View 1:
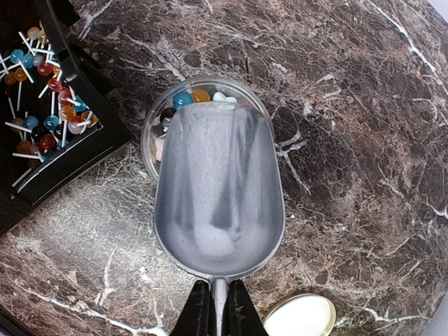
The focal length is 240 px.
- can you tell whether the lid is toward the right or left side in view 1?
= right
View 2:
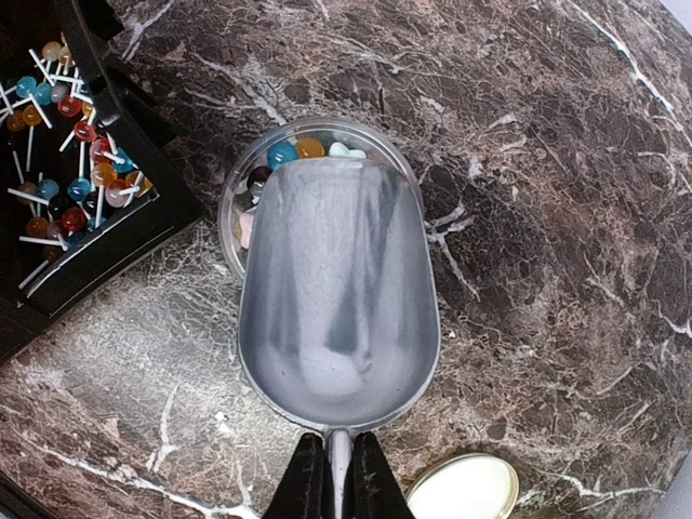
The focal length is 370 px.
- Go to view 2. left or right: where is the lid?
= right
